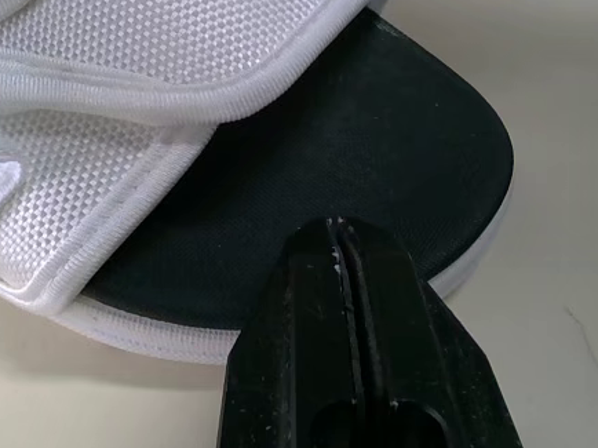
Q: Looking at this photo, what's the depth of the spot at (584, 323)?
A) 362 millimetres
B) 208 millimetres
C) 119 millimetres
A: C
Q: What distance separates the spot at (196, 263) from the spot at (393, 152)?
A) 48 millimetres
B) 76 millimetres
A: A
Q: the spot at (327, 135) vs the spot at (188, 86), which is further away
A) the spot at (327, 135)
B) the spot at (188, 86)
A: A
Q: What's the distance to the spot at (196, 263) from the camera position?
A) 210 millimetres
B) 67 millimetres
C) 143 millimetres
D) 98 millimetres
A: D
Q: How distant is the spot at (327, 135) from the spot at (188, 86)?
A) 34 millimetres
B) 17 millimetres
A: A
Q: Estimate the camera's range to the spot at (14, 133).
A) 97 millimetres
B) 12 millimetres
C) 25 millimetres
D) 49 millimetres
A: A
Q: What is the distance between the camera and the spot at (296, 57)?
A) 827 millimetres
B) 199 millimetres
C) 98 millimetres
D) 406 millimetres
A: C
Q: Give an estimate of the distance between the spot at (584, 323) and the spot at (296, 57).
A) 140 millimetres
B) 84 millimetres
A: B
